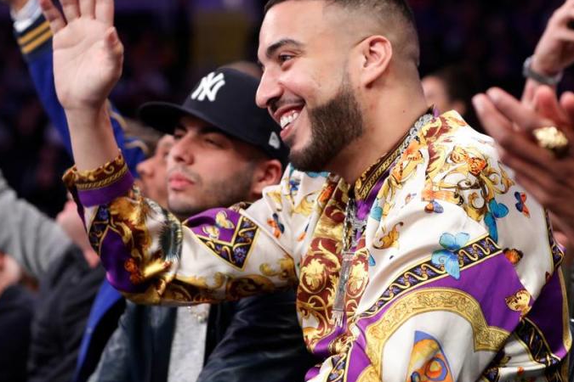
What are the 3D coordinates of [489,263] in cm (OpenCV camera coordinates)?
(34, 12, 364)

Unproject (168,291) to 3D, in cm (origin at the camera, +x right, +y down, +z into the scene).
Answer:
(-25, 21, 450)

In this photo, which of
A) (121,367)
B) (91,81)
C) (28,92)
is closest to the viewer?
(91,81)

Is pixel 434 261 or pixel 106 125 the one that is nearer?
pixel 434 261

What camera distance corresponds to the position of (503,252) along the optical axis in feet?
12.3

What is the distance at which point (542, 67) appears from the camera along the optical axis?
636 centimetres

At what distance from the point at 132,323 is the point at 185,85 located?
16833 mm

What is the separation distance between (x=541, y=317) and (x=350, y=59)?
2.33 feet

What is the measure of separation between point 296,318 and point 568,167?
95.5 inches

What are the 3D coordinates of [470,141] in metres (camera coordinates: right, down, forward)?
(0.34, -0.09, 3.96)

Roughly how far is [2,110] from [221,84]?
1627 cm

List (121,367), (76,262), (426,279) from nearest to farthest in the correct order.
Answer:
1. (426,279)
2. (121,367)
3. (76,262)

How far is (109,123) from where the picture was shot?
4324 millimetres

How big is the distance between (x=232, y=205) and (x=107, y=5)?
1.11m

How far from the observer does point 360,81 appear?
4.24 metres

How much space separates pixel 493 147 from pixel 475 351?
0.56 m

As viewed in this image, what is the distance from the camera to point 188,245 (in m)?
4.56

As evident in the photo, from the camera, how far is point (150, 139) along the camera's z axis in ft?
24.3

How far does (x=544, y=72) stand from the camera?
6372mm

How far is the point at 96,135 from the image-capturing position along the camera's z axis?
4.25 meters

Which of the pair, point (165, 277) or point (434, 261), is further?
point (165, 277)

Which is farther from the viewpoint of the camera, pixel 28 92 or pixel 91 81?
pixel 28 92

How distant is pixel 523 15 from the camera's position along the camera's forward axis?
66.7 ft
